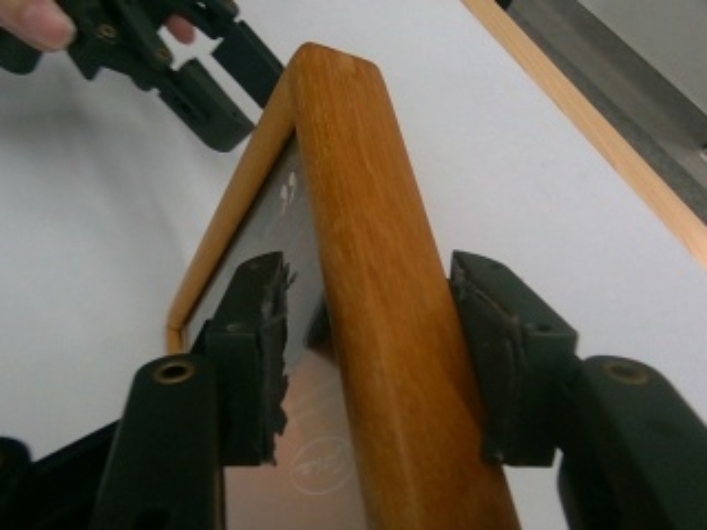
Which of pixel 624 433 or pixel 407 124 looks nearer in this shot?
pixel 624 433

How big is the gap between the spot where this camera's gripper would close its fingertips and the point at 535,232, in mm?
237

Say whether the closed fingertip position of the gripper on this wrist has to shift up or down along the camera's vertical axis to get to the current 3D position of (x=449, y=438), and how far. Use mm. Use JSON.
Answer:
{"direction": "down", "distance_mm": 20}

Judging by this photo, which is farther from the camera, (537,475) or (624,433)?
(537,475)

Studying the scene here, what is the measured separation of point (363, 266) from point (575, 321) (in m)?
0.245

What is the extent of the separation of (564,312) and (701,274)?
0.116 meters

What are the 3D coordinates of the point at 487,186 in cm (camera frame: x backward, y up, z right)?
(-32.8, 5.3, 8.9)

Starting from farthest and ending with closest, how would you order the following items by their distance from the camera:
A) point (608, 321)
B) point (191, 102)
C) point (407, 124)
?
point (407, 124), point (608, 321), point (191, 102)

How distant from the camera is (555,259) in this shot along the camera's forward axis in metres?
0.312

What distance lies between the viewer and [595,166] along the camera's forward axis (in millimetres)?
359

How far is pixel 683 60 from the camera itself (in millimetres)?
1429

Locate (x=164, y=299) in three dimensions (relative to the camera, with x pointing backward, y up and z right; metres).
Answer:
(-0.245, -0.018, -0.099)

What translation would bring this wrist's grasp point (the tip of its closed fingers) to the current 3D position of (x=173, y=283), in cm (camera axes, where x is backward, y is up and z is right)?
(-13.7, -0.4, -9.8)

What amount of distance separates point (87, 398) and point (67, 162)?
13.9cm

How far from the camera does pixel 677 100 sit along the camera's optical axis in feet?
5.033

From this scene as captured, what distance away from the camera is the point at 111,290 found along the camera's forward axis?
0.240m

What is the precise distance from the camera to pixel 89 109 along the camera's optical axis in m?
0.287

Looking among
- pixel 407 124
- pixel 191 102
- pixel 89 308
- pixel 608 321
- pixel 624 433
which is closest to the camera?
pixel 624 433

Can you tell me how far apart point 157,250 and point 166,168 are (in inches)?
2.18

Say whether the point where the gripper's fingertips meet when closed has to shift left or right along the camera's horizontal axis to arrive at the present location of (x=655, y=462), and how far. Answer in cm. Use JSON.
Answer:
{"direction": "right", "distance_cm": 3.1}

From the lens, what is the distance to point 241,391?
0.072 metres

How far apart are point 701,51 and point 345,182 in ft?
5.631

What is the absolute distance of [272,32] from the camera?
1.162ft

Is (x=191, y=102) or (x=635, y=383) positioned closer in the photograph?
(x=635, y=383)

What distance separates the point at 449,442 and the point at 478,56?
38.3 cm

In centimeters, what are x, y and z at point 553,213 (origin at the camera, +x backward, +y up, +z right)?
(-33.0, 3.5, 13.4)

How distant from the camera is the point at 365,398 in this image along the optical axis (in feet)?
0.248
